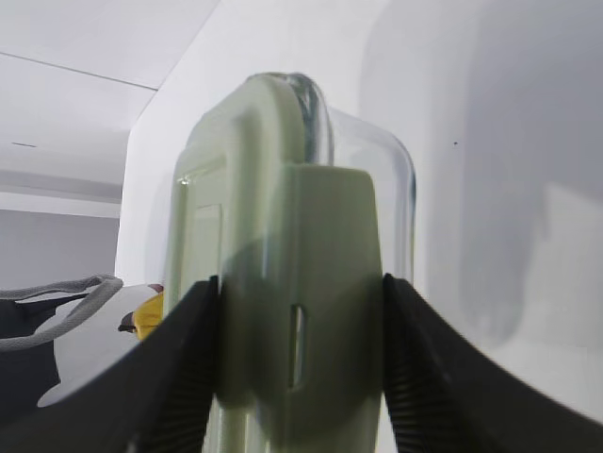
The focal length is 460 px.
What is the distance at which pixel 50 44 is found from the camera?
62.0cm

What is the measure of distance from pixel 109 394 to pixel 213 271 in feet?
0.225

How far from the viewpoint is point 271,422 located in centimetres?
9.9

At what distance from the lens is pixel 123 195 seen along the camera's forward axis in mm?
910

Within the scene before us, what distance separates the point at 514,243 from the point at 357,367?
4.13 inches

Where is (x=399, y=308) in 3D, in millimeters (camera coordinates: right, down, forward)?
(20, 21, 98)

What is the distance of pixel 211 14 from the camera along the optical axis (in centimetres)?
54.5

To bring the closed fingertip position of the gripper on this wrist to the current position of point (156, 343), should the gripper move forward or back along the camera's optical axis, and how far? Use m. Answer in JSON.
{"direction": "back", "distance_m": 0.036}

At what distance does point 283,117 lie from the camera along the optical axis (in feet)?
0.371

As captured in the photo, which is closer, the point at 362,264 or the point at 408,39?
the point at 362,264

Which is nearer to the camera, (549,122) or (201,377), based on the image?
(201,377)

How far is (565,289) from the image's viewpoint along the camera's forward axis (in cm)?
16.2

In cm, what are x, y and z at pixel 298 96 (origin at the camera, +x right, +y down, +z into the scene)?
(-0.1, -2.8, 11.6)

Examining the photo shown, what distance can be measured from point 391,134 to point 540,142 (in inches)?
3.38

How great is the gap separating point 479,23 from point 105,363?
394 millimetres

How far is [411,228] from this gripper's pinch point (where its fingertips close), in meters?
0.122

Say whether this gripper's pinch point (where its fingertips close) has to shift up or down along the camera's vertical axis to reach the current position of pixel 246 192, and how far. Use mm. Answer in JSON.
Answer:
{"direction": "up", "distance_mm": 29}

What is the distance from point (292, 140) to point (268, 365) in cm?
5.2

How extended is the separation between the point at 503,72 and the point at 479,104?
16mm

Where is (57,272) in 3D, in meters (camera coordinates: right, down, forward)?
(-0.695, 0.178, 1.319)

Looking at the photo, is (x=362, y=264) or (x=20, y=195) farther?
(x=20, y=195)

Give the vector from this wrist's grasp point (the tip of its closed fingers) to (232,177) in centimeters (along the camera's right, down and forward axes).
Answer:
(-1.8, -3.4, 0.1)

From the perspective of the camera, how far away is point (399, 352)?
0.313 ft

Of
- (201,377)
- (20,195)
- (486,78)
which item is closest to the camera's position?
(201,377)

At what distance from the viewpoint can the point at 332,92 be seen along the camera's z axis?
30.4 centimetres

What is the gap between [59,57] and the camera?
0.649 metres

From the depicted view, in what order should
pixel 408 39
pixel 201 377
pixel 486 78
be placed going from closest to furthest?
pixel 201 377
pixel 486 78
pixel 408 39
